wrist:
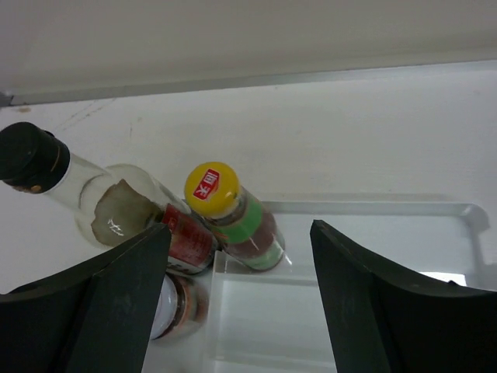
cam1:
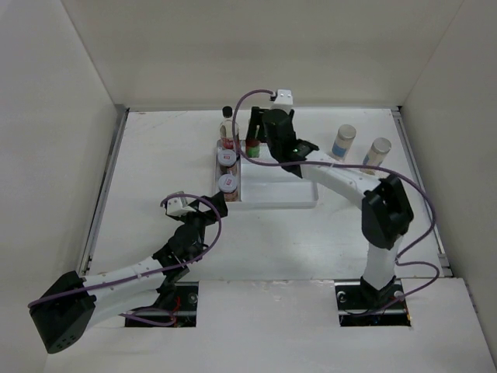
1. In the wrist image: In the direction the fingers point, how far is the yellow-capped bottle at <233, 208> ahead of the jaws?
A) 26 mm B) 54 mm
A) 26 mm
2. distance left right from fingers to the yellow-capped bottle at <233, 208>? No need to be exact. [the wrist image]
left 5 mm
